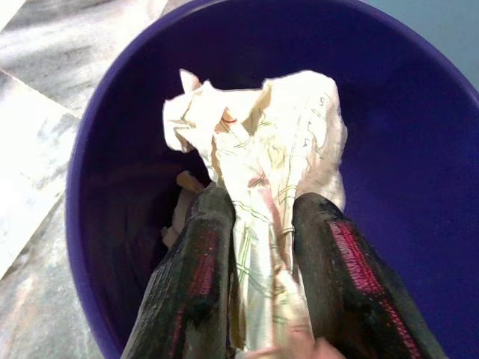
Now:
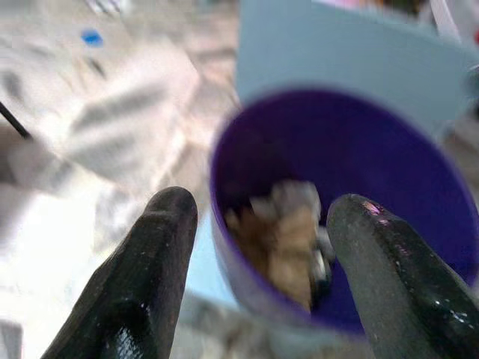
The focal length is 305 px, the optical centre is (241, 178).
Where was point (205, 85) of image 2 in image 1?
out of view
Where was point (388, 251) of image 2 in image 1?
on the gripper
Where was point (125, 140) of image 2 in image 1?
[82, 47]
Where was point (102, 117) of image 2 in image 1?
[51, 11]
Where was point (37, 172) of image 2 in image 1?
out of view
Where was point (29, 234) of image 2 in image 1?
out of view
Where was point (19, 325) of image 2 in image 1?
out of view
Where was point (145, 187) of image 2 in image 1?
hidden
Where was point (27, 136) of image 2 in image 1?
out of view
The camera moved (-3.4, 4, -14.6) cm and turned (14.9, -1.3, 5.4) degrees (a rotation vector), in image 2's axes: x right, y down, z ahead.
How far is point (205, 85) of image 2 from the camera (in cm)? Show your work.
In image 1: out of view, so can't triangulate
Depth by eye ≈ 119.4 cm
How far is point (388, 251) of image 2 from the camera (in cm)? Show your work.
In image 1: it moves with the camera, so can't triangulate
Depth by eye ≈ 6.8 cm
